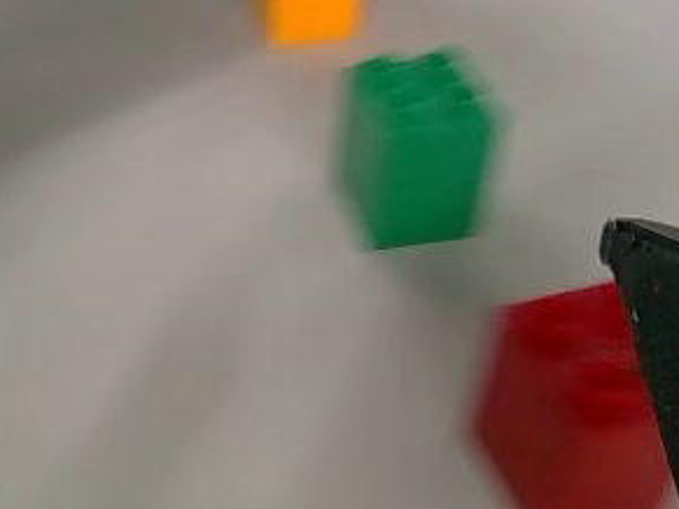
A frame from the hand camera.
What's the camera's distance to the green cube at [418, 145], in metres?
about 0.224 meters
I want to know how far the spot at pixel [257, 59] is from the camera. Report lengths in metres.
about 0.307 meters
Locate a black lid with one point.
I don't see a black lid.
